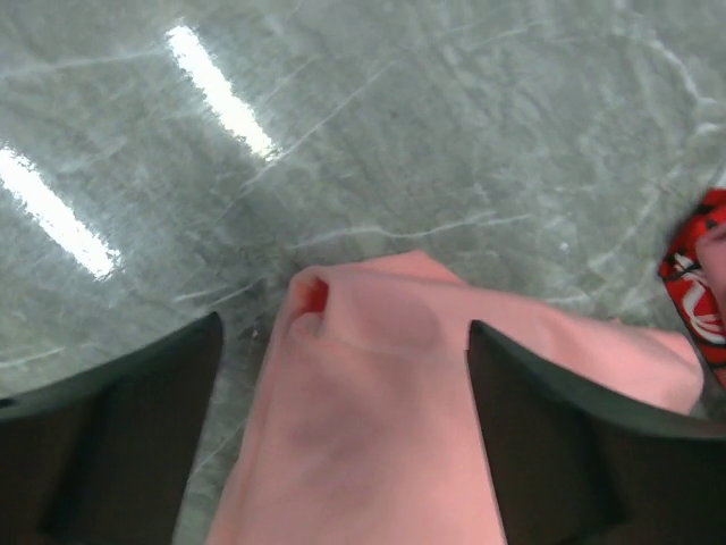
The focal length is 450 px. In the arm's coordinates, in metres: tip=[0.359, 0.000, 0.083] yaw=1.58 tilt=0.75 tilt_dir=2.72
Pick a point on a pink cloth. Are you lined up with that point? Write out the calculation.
Pink cloth: pixel (397, 414)
Spot straight below the gripper: (329, 313)
Error right in the picture ≈ 0.034 m
Error up in the picture ≈ -0.051 m
Picture right, in the arm's axes = (cos(yaw), sin(yaw)) = (cos(1.58), sin(1.58)) = (-0.009, 1.000)
Picture up, in the arm's axes = (-sin(yaw), cos(yaw)) = (-1.000, -0.009)
Move = error right · picture right + error up · picture up = 0.034 · (-0.009, 1.000) + (-0.051) · (-1.000, -0.009) = (0.051, 0.034) m
Goal = tip + move = (0.359, 0.000) + (0.051, 0.034) = (0.410, 0.034) m
Length of the move = √(0.051² + 0.034²) = 0.061 m
Lined up (within 0.02 m)? 0.061 ≥ 0.02, so no
